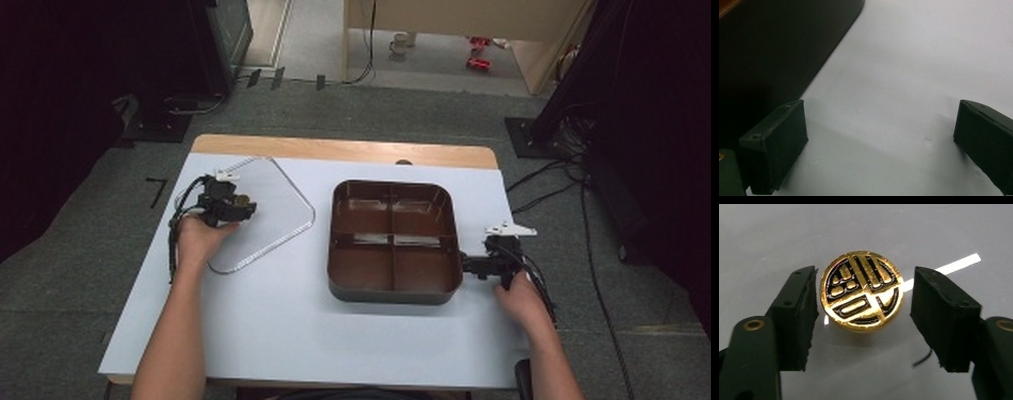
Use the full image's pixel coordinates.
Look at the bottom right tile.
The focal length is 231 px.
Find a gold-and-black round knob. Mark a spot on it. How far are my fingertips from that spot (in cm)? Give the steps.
Where the fingertips would meet: pixel (865, 285), depth ~ 11.2 cm
Gold-and-black round knob: pixel (861, 290), depth ~ 9.0 cm
Ahead = object depth - fingertip depth = 9.0 - 11.2 = -2.2 cm
Right of the fingertips ~ -0.4 cm
Down from the fingertips ~ 0.1 cm
Straight-line distance = sqrt(ahead**2 + right**2 + down**2) = sqrt((-2.2)**2 + (-0.4)**2 + 0.1**2) = 2.2 cm
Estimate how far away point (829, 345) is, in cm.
11.6
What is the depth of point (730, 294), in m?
0.128
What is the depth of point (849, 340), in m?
0.116
